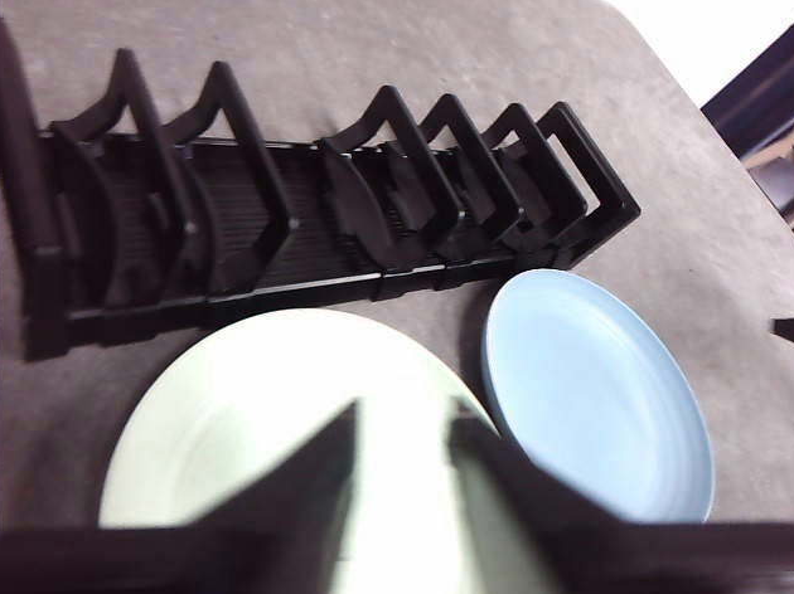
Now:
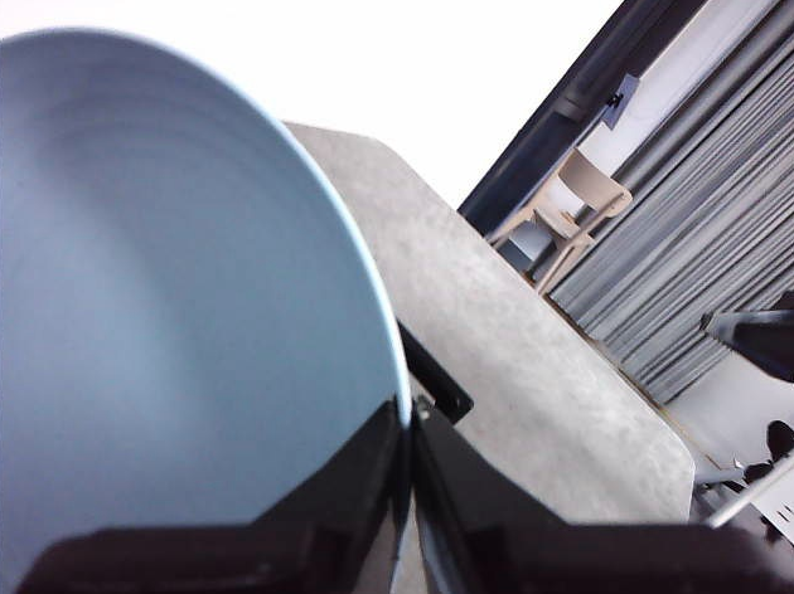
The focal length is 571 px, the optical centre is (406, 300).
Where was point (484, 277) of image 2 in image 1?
[699, 156]
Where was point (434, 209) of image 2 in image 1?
[657, 81]
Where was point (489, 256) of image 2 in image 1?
[712, 140]
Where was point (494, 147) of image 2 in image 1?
[753, 43]
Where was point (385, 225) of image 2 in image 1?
[596, 79]
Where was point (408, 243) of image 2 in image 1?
[619, 101]
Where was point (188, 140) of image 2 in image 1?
out of view
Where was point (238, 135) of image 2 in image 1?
out of view
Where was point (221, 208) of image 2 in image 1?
out of view
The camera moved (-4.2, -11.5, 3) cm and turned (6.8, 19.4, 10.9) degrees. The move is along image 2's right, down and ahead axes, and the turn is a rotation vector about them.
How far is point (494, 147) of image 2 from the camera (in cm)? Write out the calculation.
In image 1: (753, 43)
Lens distortion: small
With the camera's turn undone = (753, 43) rotated by (-6.8, -19.4, -10.9) degrees = (480, 110)
Parallax in y = 110 - 147 = -37 px
Pixels from centre = 110 - 300 = -190 px
Depth = (focal length * move down - pixels from centre * move ahead) / parallax = (571 * (-11.5) - (-190) * 3) / (-37) = (-6566.5 - (-570)) / (-37) = -5996.5 / (-37) = 162.1 cm
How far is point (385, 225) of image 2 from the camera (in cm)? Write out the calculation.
In image 1: (596, 79)
Lens distortion: small
With the camera's turn undone = (596, 79) rotated by (-6.8, -19.4, -10.9) degrees = (359, 150)
Parallax in y = 150 - 225 = -75 px
Pixels from centre = 150 - 300 = -150 px
Depth = (focal length * move down - pixels from centre * move ahead) / parallax = (571 * (-11.5) - (-150) * 3) / (-75) = (-6566.5 - (-450)) / (-75) = -6116.5 / (-75) = 81.6 cm
